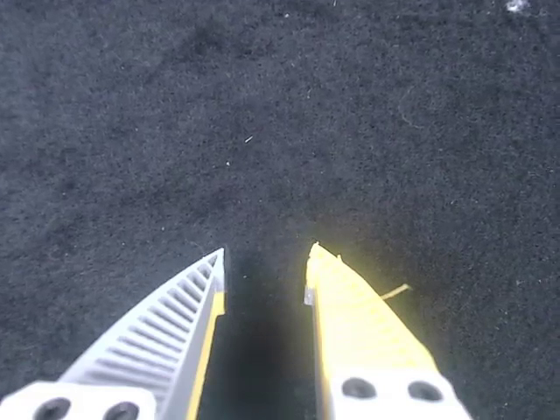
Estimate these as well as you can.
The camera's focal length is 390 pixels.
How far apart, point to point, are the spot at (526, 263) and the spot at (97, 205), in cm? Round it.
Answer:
18 cm
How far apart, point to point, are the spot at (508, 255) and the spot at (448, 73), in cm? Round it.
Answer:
8 cm
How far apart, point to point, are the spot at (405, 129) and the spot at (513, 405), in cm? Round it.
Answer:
13 cm
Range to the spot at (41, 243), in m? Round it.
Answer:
0.14 m
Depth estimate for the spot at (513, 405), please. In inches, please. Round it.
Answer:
7 in
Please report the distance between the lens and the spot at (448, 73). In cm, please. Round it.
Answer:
17 cm
